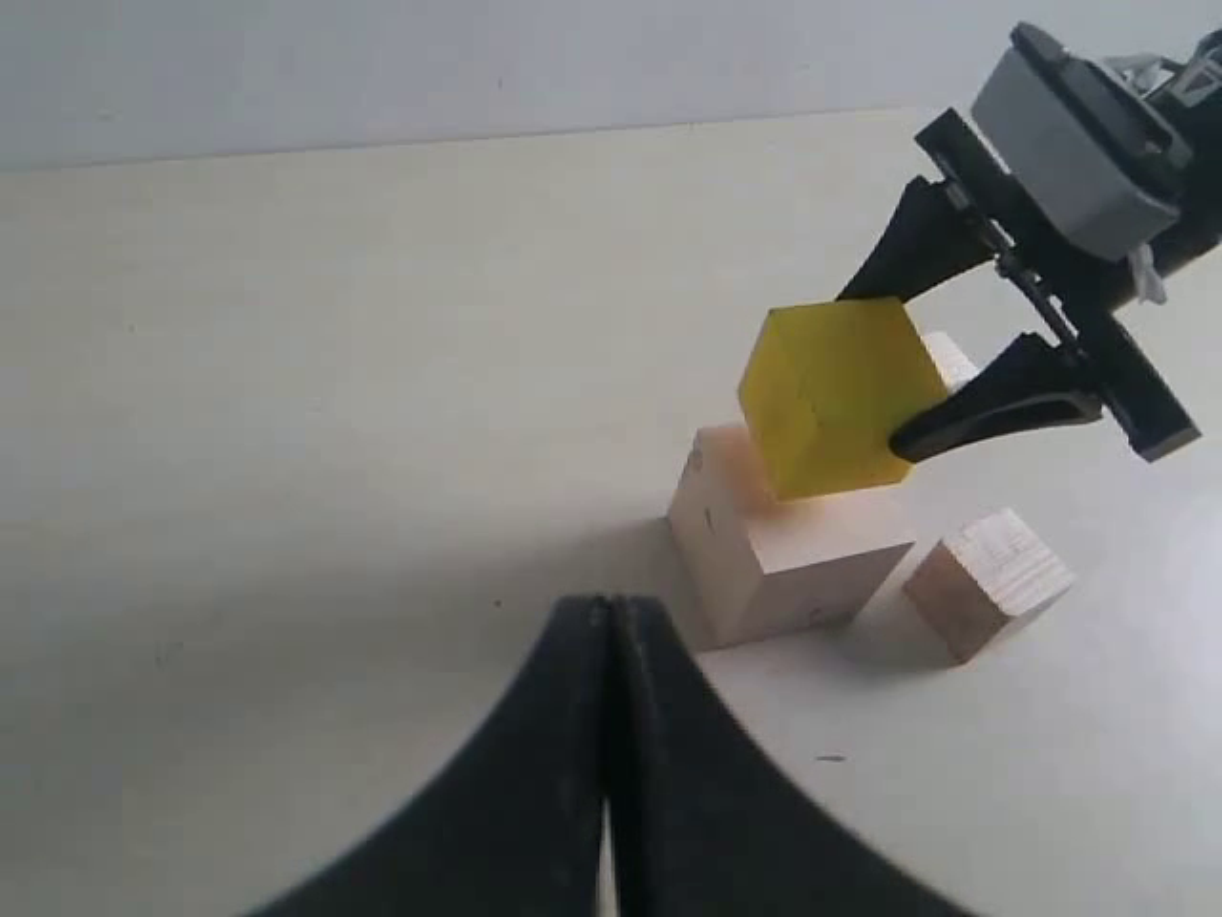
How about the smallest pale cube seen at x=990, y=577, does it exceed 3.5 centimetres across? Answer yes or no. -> Yes.
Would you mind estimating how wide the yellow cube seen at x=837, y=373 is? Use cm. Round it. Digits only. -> 8
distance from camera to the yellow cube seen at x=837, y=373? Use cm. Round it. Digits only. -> 37
